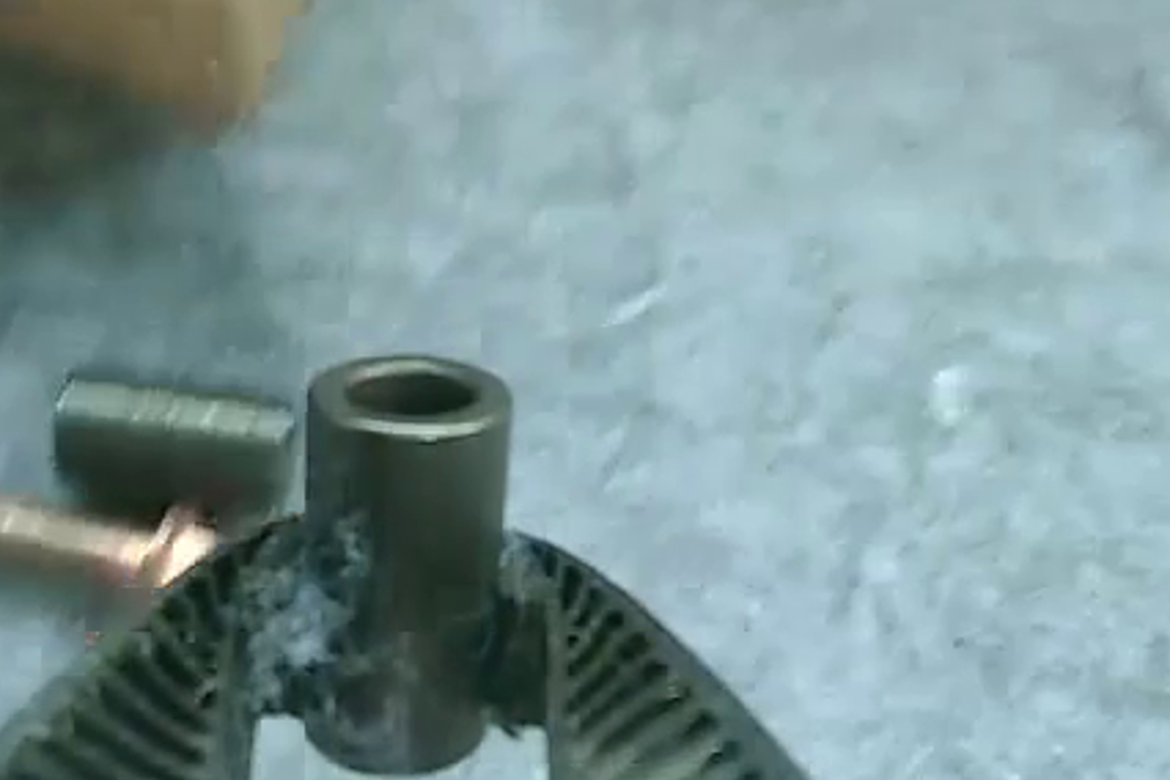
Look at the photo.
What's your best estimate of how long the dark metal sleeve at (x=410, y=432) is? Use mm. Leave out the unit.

37

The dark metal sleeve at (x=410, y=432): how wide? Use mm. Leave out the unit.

16

